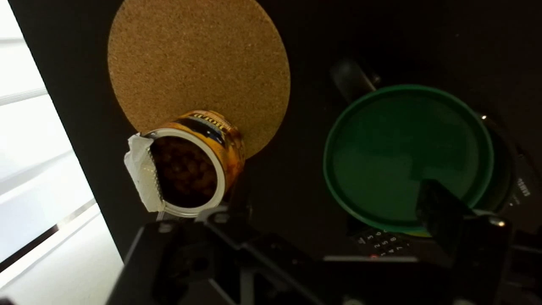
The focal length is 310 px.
Estimate how far from the lens the can at pixel column 227, row 143 is.
Options: 820 millimetres | 473 millimetres | 273 millimetres | 158 millimetres
-> 273 millimetres
Please report the distance between the lens and the point at column 438, row 256.
Options: 313 millimetres | 205 millimetres
-> 313 millimetres
Find the depth of the round green lid at pixel column 402, row 156.
Options: 180 millimetres | 87 millimetres
-> 180 millimetres
